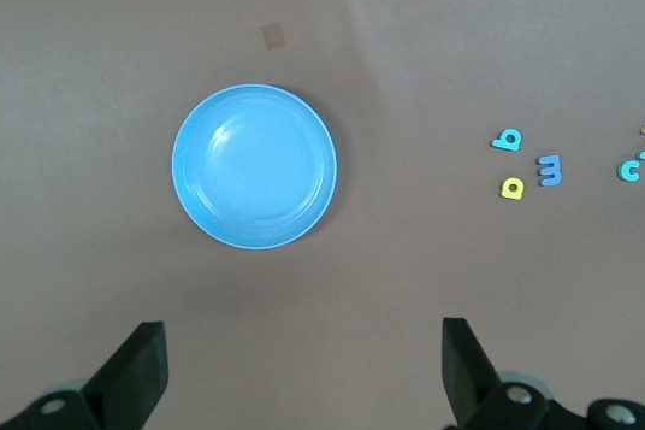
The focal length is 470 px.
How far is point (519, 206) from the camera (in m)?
0.57
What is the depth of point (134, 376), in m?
0.13
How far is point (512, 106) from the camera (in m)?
0.56
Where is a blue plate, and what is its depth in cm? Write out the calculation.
Pixel: (254, 168)
Edges: (171, 167), (337, 167)
Size in pixels = 337 - 171 = 166 px
Actual size ≈ 19.9 cm
Distance = focal length × actual size / size in pixels = 470 × 19.9 / 166 = 56.3 cm
